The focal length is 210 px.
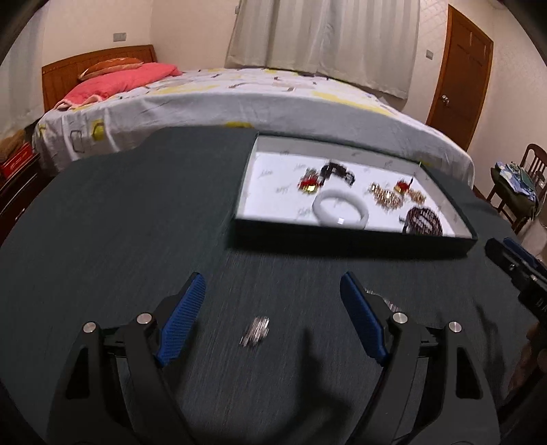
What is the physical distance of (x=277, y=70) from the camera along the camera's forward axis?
146.8 cm

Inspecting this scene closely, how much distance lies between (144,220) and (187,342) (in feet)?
0.480

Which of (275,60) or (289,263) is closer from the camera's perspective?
(289,263)

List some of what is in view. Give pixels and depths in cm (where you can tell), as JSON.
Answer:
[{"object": "small silver ring", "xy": [255, 331]}, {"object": "dark table", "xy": [120, 223], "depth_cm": 20.0}]

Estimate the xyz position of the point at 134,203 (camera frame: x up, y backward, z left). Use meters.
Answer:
(0.024, -0.226, 0.178)

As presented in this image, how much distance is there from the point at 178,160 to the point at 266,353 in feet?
0.999

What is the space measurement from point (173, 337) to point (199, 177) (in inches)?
9.41

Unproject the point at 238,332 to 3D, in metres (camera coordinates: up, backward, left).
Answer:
(-0.081, -0.138, 0.026)

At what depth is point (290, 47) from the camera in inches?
51.60

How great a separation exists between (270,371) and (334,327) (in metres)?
0.060

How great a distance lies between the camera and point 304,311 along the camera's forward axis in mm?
155

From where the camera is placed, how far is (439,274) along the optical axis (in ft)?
0.610

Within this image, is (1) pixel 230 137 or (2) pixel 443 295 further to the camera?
(1) pixel 230 137

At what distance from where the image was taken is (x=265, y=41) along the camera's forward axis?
130.7cm

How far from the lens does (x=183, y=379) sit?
0.342ft

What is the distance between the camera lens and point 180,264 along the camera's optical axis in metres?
0.174

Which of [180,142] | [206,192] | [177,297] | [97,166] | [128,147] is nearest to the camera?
[177,297]

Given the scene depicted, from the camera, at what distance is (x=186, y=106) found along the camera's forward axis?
1.643ft
